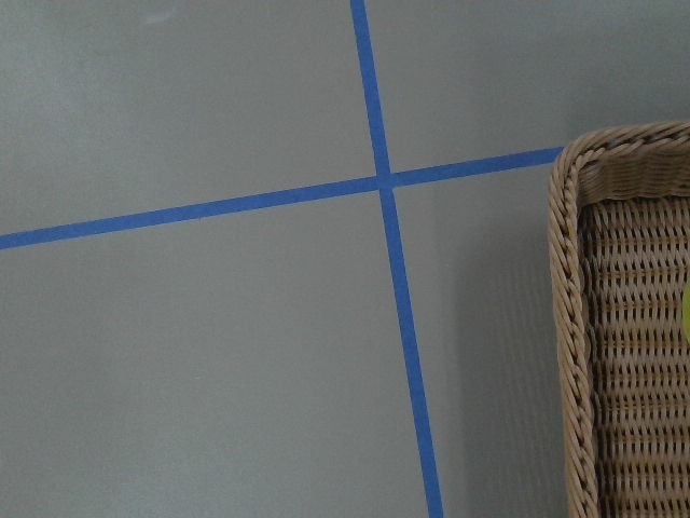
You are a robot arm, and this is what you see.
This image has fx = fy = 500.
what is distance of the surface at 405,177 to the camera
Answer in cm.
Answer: 35.0
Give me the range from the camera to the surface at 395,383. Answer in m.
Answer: 0.347
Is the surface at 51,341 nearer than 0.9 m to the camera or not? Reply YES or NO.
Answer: YES
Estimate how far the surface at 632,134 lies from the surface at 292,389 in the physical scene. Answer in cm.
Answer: 26.2
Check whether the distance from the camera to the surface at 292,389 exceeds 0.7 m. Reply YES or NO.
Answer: NO
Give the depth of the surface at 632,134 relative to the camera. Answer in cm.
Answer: 27.1
